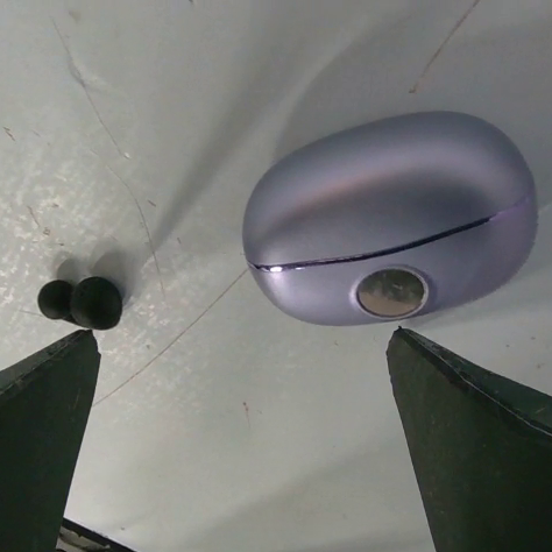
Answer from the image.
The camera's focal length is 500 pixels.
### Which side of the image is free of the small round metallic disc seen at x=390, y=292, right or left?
Left.

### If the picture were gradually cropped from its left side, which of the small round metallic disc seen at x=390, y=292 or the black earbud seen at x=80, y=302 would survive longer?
The small round metallic disc.

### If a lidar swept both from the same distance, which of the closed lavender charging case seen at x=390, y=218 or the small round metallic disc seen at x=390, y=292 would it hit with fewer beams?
The small round metallic disc.

